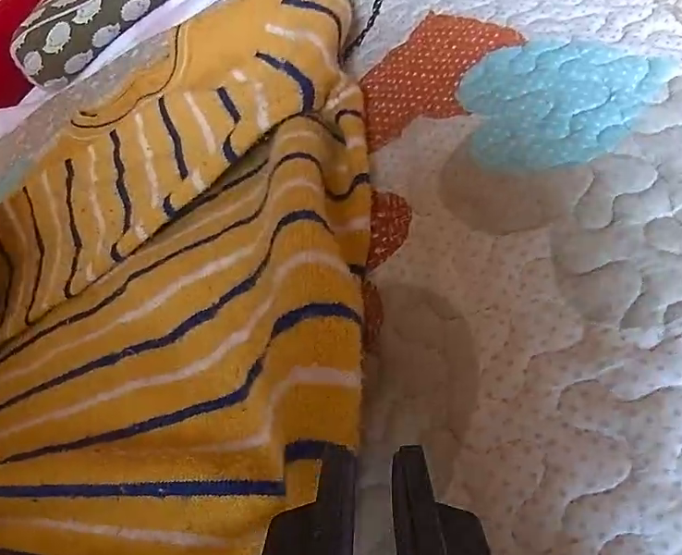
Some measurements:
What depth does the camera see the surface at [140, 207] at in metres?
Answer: 0.308m
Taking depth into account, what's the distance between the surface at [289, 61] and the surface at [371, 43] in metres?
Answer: 0.051m
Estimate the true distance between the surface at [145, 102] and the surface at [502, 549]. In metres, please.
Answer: 0.390m
